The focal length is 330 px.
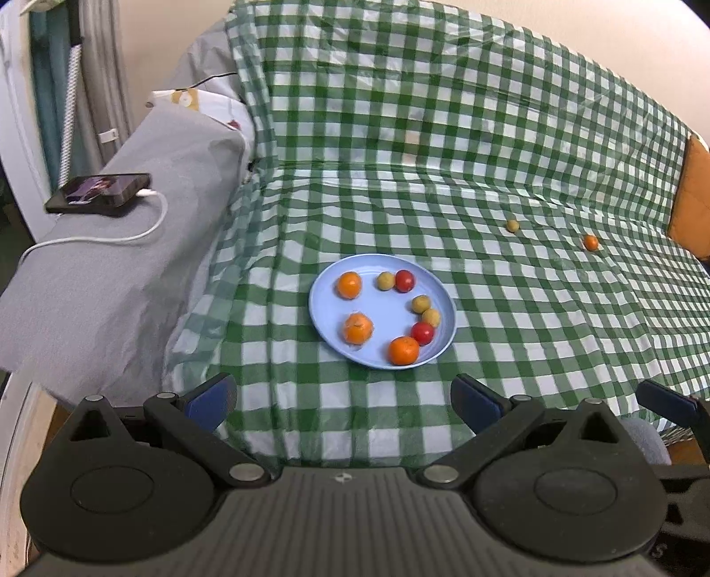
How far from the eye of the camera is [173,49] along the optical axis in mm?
648

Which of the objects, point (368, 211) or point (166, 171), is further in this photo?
point (368, 211)

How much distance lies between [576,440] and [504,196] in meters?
0.735

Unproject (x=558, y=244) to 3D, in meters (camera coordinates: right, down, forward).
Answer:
(0.460, -0.111, 0.601)

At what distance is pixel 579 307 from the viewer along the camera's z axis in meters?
0.486

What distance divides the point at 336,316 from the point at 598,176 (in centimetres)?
85.7

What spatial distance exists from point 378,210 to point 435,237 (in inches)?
4.74

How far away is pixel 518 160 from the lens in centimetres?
70.0

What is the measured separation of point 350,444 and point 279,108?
643 millimetres

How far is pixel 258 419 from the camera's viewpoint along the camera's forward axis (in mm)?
327

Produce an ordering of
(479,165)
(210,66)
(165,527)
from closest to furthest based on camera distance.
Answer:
1. (165,527)
2. (210,66)
3. (479,165)

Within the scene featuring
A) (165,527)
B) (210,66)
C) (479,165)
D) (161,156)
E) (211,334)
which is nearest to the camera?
(165,527)

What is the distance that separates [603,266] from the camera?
0.571 m

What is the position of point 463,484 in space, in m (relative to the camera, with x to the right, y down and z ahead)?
(0.024, 0.038, 0.056)

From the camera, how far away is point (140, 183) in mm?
317

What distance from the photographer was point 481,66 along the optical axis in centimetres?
56.8

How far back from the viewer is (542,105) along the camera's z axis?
60.6 centimetres

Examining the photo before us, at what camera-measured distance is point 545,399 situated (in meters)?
0.367

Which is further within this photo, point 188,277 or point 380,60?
point 380,60

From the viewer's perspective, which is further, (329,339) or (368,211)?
(368,211)

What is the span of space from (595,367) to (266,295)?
508 millimetres

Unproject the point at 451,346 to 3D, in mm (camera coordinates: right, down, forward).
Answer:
(139, 67, 417)

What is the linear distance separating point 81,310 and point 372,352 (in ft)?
1.067
